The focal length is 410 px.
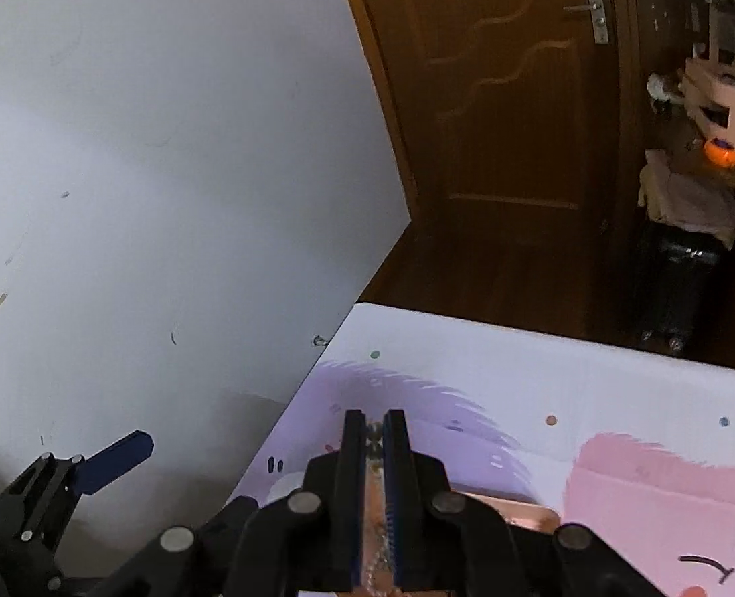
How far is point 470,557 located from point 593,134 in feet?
4.614

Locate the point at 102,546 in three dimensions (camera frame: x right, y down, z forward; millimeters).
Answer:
(-606, 554, 658)

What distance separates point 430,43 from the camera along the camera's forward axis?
3.811 feet

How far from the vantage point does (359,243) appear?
1426 millimetres

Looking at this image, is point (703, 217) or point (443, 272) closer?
point (703, 217)

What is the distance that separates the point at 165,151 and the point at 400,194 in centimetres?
104.5

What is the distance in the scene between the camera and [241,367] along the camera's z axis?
102.8 cm

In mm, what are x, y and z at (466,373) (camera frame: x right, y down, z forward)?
(112, 84, 450)

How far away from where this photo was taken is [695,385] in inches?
13.42

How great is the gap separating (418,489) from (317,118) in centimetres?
120.2

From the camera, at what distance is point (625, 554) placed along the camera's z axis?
25.6 cm

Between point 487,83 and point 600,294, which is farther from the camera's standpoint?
point 600,294

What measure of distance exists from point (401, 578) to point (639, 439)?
388 mm

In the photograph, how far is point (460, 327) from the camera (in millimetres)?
500

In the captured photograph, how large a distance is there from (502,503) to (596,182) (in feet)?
4.246

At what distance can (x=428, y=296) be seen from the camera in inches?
59.76

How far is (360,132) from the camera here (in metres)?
1.320

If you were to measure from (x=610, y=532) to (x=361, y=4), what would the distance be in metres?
1.486

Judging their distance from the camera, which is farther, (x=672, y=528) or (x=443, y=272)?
(x=443, y=272)

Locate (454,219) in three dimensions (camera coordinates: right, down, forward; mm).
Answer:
(362, -331, 1657)

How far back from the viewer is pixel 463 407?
41.9cm

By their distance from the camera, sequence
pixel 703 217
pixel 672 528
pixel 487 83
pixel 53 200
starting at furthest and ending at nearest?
pixel 487 83 > pixel 703 217 > pixel 53 200 > pixel 672 528

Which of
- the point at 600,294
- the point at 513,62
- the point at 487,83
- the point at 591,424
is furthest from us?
the point at 600,294
